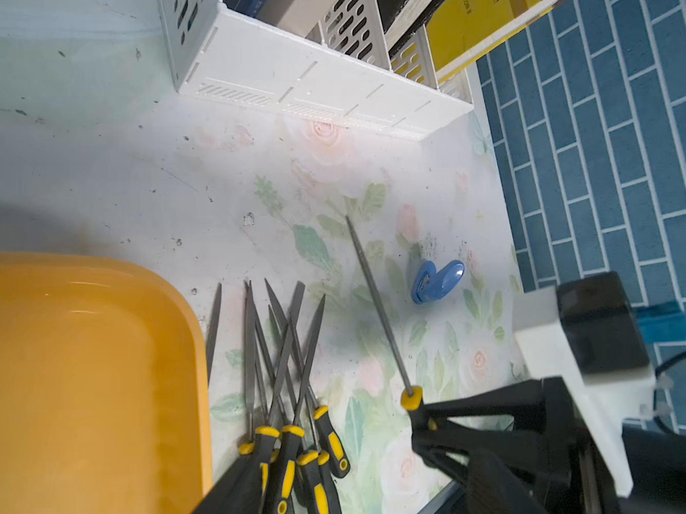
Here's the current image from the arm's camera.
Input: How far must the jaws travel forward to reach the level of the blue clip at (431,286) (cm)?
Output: 30.0 centimeters.
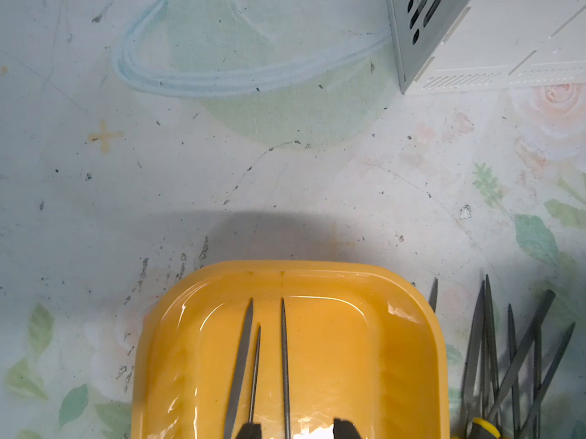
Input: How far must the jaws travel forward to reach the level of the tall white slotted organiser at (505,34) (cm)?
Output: 17.5 centimeters.
